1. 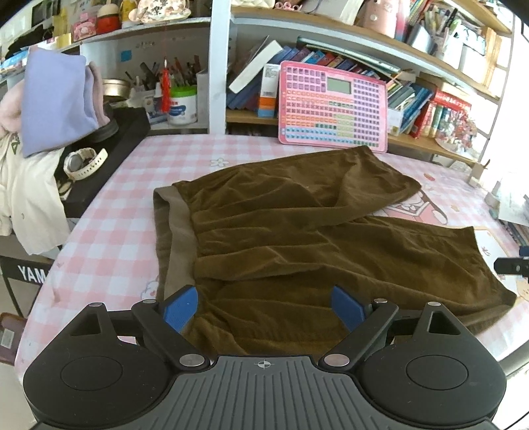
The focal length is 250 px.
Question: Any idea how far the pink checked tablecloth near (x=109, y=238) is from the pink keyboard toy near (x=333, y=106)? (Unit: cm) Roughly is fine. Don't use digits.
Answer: Fifty-six centimetres.

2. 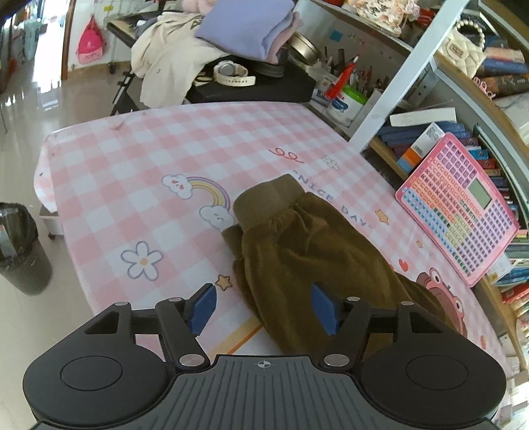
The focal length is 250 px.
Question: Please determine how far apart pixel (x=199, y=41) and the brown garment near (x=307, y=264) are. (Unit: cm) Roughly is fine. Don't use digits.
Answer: Fifty centimetres.

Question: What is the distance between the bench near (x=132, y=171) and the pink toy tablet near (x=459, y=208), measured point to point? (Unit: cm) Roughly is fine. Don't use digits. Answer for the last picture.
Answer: Sixty-one centimetres.

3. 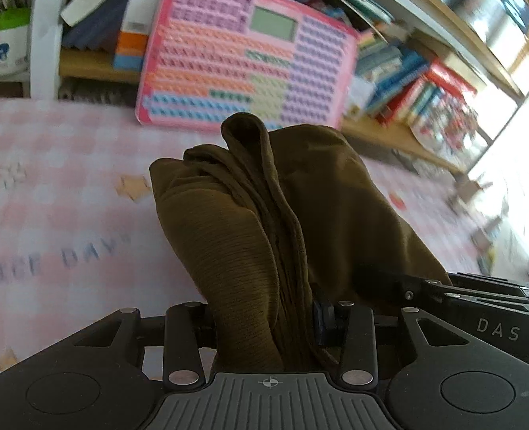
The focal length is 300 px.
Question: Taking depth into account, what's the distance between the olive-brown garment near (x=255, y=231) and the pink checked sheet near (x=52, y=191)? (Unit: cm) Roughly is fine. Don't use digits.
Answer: Twenty-two centimetres.

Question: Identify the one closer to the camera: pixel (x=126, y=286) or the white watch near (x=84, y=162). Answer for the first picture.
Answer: Pixel (x=126, y=286).

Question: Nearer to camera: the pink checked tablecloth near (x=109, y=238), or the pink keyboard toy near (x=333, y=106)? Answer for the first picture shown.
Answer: The pink checked tablecloth.

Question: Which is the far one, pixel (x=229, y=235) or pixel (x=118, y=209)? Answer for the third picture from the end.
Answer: Pixel (x=118, y=209).

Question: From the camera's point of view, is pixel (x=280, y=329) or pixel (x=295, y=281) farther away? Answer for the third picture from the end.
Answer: Pixel (x=295, y=281).

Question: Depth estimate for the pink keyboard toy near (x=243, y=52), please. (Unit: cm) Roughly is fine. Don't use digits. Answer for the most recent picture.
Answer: Thirty-five centimetres.

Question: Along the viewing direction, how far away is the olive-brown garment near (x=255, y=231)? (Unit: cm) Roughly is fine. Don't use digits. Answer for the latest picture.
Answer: Twelve centimetres.

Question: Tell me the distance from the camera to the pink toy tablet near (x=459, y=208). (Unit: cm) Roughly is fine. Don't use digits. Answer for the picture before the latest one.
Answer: Forty-two centimetres.

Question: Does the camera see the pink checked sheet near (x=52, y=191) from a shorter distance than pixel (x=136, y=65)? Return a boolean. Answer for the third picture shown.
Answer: True

